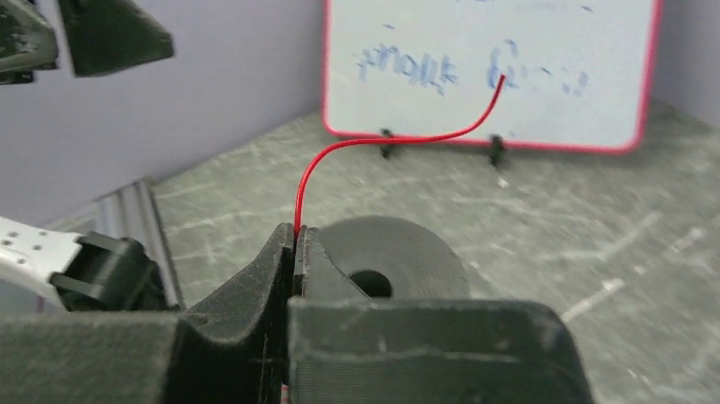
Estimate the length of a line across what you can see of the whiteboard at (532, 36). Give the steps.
Physical span ≈ 41.6 cm
Opposite edges: (327, 28), (654, 41)
Span in the image = √((654 − 327)² + (41 − 28)²) = 327 px
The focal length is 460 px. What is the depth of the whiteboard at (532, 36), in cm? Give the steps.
Depth = focal length × physical span ÷ span in the image = 460 × 41.6 ÷ 327 = 58.5 cm
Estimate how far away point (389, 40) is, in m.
0.658
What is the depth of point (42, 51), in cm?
17.8
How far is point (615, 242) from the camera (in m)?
0.509
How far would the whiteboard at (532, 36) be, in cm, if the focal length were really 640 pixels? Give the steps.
Depth = focal length × physical span ÷ span in the image = 640 × 41.6 ÷ 327 = 81.4 cm
